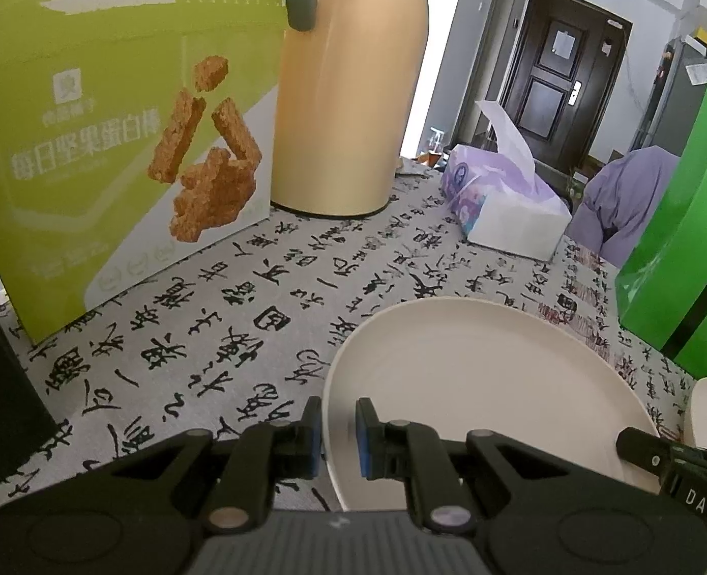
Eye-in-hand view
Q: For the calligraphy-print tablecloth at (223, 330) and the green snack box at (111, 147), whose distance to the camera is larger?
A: calligraphy-print tablecloth
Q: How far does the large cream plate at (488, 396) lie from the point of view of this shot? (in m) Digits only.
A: 0.216
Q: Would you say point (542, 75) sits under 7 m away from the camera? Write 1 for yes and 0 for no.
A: 1
